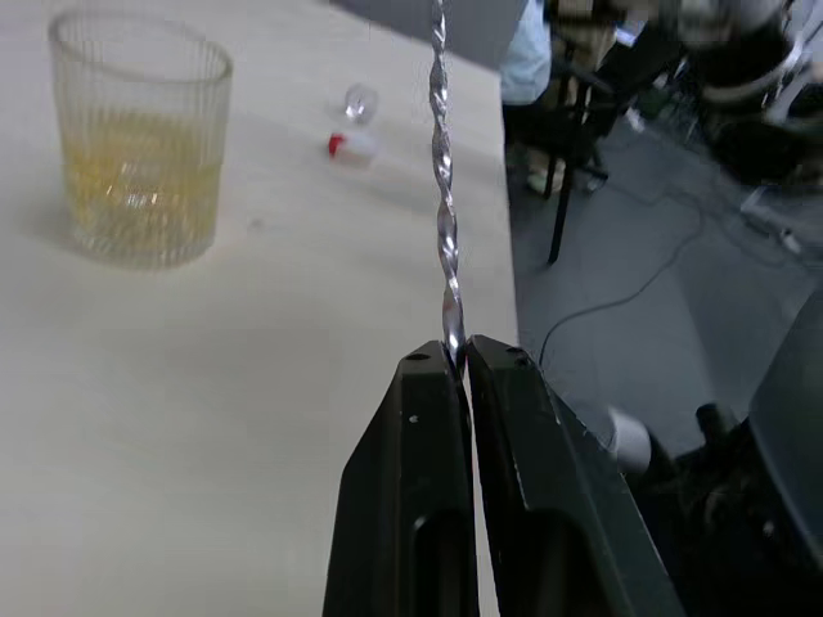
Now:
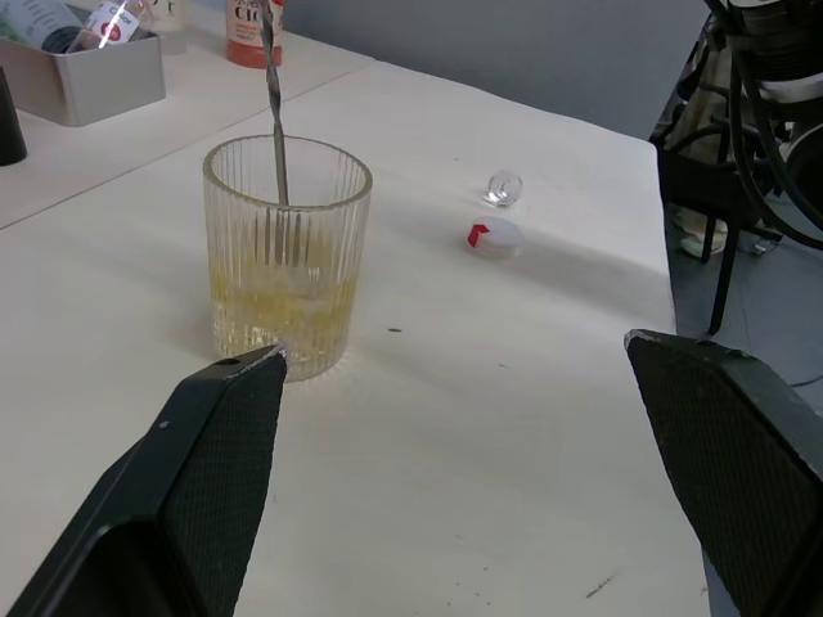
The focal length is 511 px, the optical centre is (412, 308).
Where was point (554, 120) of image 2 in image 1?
[409, 44]
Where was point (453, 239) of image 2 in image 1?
[312, 147]
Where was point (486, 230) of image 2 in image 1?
[344, 140]
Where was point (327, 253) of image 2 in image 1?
[190, 135]
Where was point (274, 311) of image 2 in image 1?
[137, 194]
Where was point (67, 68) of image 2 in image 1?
out of view
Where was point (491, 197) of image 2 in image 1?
[349, 111]
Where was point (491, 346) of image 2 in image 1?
[351, 239]
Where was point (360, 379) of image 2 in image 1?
[228, 267]
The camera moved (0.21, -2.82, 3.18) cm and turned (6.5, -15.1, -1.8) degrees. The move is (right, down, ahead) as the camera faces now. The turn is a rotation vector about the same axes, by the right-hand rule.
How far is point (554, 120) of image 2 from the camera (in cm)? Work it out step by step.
Same point in image 1: (409, 44)
Lens distortion: small
Corrected for the turn = (409, 44) rotated by (-6.5, 15.1, 1.8) degrees = (551, 108)
Parallax in y = 108 - 120 = -12 px
Pixels from centre = 108 - 308 = -200 px
Depth = (focal length * move down - pixels from centre * move ahead) / parallax = (511 * (-2.82) - (-200) * 3.18) / (-12) = (-1441.02 - (-636)) / (-12) = -805.02 / (-12) = 67.1 cm
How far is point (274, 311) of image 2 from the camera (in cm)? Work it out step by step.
Same point in image 1: (137, 194)
Lens distortion: small
Corrected for the turn = (137, 194) rotated by (-6.5, 15.1, 1.8) degrees = (298, 256)
Parallax in y = 256 - 311 = -55 px
Pixels from centre = 256 - 308 = -52 px
Depth = (focal length * move down - pixels from centre * move ahead) / parallax = (511 * (-2.82) - (-52) * 3.18) / (-55) = (-1441.02 - (-165.36)) / (-55) = -1275.66 / (-55) = 23.2 cm
